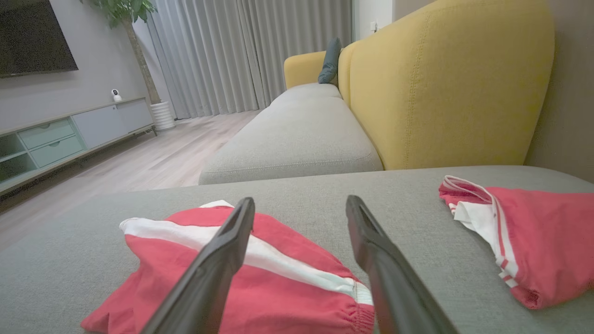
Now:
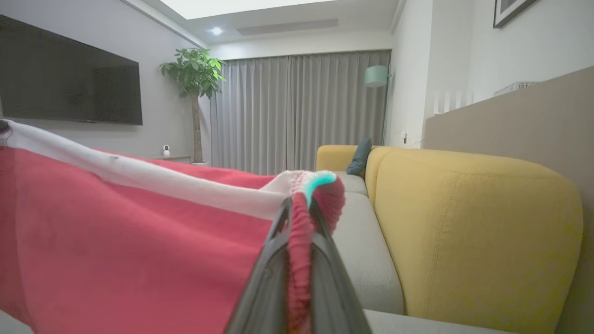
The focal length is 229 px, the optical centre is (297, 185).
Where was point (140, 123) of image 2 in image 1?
[75, 68]
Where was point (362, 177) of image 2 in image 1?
[335, 84]
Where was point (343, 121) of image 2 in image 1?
[306, 25]
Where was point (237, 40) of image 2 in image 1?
out of view
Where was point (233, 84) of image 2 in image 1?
[169, 0]
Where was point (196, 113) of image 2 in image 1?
[135, 44]
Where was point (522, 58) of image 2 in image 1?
out of view
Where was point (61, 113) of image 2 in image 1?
out of view
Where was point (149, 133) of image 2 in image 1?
[89, 78]
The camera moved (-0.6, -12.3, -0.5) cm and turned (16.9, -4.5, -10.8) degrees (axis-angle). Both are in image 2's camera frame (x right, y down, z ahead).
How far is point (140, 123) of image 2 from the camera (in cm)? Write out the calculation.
Same point in image 1: (75, 68)
Lens distortion: too large to triangulate
Depth by eye ≈ 266.7 cm
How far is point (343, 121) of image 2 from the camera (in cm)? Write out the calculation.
Same point in image 1: (306, 25)
Lens distortion: small
With the camera's turn undone = (306, 25) rotated by (-16.9, 4.5, 10.8) degrees = (342, 114)
Disparity in y = 114 - 121 = -7 px, too small to triangulate
Depth by eye ≈ 368.4 cm
